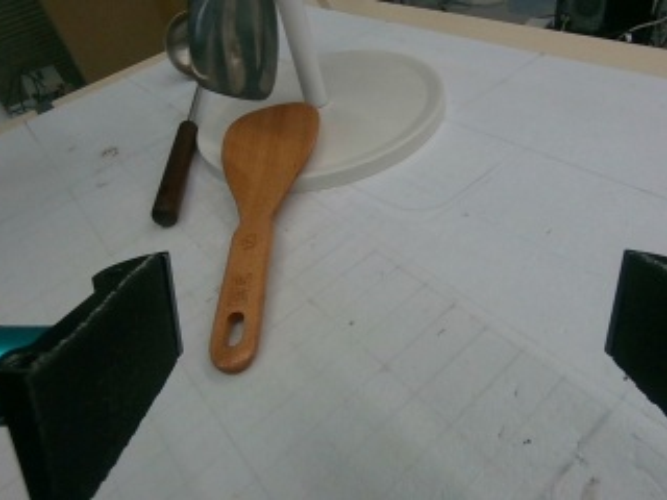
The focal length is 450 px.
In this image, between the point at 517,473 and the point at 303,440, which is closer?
the point at 517,473

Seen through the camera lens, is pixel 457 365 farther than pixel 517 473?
Yes

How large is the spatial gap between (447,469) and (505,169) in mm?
192

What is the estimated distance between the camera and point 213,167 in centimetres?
34.4

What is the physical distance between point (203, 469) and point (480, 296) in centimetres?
14.8

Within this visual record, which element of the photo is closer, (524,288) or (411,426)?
(411,426)

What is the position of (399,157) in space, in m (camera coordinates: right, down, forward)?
(0.046, -0.065, 0.315)

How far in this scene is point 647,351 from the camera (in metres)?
0.08

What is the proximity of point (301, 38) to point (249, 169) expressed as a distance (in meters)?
0.11

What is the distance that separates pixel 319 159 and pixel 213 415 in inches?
7.29

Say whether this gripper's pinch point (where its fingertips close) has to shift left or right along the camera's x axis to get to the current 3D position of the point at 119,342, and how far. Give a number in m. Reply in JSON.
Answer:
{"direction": "left", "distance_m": 0.045}

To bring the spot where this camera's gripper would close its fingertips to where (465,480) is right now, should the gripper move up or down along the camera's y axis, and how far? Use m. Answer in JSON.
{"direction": "down", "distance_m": 0.079}

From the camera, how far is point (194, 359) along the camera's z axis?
231 mm

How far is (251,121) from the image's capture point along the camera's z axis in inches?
13.89

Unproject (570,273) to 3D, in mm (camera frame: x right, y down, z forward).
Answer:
(117, 12, 222)

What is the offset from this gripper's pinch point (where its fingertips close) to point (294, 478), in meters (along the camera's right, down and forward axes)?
(-0.027, 0.084, 0.067)

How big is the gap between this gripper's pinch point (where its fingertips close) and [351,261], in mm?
146

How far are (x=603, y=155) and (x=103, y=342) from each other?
304 mm

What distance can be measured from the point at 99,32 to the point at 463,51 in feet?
5.54

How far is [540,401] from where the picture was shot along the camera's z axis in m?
0.18

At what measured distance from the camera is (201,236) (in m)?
0.30

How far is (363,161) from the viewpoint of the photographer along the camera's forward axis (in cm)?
30.8

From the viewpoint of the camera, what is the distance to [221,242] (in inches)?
11.57

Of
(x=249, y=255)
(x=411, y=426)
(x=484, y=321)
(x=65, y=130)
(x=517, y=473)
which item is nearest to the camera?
(x=517, y=473)

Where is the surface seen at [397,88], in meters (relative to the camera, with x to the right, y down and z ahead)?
(0.052, -0.133, 0.372)

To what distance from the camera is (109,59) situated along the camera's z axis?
1725 millimetres

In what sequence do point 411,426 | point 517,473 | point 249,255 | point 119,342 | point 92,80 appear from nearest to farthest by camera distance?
point 119,342, point 517,473, point 411,426, point 249,255, point 92,80
